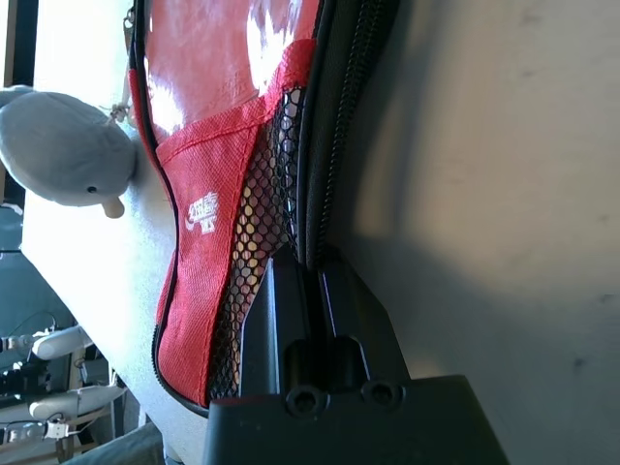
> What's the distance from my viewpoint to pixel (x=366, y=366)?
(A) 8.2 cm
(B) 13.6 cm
(A)
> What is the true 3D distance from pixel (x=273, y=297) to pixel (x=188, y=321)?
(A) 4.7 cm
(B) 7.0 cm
(B)
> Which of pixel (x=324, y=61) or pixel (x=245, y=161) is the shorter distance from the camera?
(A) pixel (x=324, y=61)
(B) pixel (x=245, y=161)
(A)
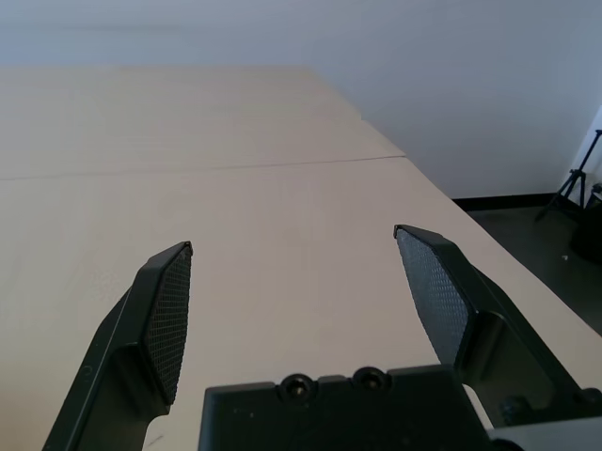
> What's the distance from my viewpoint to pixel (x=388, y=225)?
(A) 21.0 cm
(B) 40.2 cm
(B)
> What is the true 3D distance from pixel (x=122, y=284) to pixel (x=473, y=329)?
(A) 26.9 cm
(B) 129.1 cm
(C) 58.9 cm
(A)
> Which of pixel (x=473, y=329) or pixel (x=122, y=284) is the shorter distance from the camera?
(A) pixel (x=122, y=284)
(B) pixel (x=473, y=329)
(B)
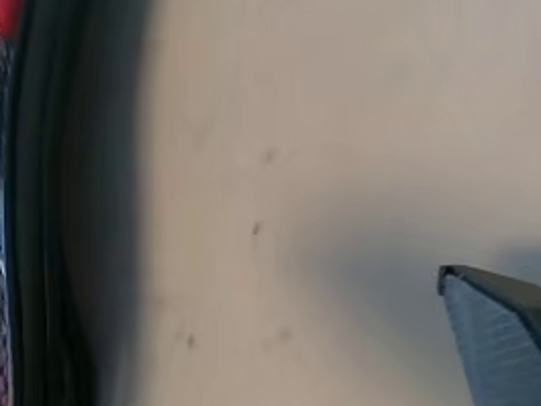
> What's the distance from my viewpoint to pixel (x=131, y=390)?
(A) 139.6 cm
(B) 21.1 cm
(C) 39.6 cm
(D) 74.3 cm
(B)
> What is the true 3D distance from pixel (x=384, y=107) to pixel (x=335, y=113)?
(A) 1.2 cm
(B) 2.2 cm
(A)
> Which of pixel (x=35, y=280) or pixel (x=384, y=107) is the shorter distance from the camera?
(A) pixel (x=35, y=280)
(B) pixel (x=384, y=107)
(B)
